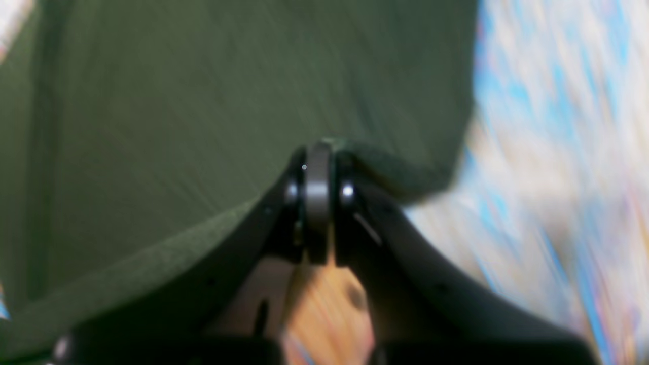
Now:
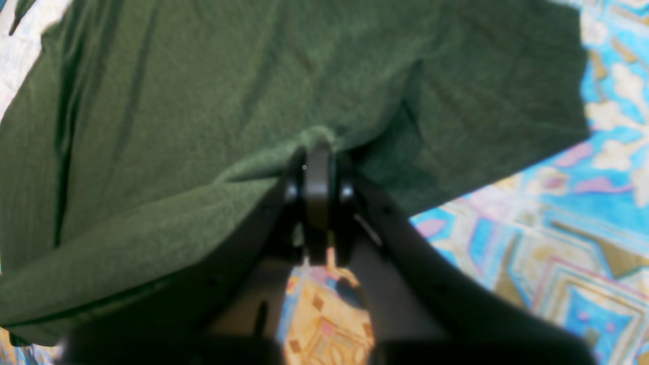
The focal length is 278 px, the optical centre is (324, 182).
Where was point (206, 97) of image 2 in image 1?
[190, 25]
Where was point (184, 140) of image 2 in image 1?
[168, 66]
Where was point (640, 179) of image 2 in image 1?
[533, 78]
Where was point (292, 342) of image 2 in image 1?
hidden
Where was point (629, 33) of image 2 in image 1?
out of view
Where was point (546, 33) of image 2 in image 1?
out of view
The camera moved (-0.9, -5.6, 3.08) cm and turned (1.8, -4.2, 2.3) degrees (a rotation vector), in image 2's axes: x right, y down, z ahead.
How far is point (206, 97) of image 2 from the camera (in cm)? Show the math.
In image 1: (190, 25)
Lens distortion: small
Corrected for the turn = (190, 25) rotated by (-1.8, 4.2, -2.3) degrees = (211, 46)
Parallax in y = 46 - 97 = -51 px
Pixels from centre = 46 - 182 = -136 px
Depth = (focal length · move down - pixels from centre · move ahead) / parallax = (278 · (-5.6) - (-136) · 3.08) / (-51) = (-1556.8 - (-418.88)) / (-51) = -1137.92 / (-51) = 22.3 cm
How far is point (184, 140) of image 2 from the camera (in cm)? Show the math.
In image 1: (168, 66)
Lens distortion: small
Corrected for the turn = (168, 66) rotated by (-1.8, 4.2, -2.3) degrees = (191, 86)
Parallax in y = 86 - 140 = -54 px
Pixels from centre = 86 - 182 = -96 px
Depth = (focal length · move down - pixels from centre · move ahead) / parallax = (278 · (-5.6) - (-96) · 3.08) / (-54) = (-1556.8 - (-295.68)) / (-54) = -1261.12 / (-54) = 23.4 cm
